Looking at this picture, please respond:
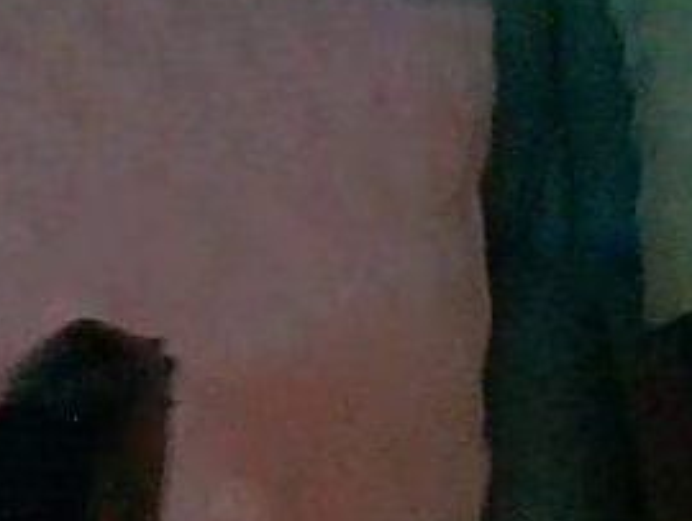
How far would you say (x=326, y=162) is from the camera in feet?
0.699

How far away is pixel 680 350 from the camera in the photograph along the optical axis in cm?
9.5

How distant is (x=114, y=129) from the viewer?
204 mm

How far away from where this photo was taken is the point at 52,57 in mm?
214

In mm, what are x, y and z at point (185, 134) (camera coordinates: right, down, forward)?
(-32, -25, 208)

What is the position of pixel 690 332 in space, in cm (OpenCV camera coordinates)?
(3.2, 0.7, 9.6)

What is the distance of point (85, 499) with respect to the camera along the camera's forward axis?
69 mm

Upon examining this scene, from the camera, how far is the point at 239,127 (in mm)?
213

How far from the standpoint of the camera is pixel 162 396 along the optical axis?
9.2cm

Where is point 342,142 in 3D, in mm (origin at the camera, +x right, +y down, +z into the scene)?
(-1, -25, 218)

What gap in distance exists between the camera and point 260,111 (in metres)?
0.218

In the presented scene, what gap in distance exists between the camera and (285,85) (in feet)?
0.739
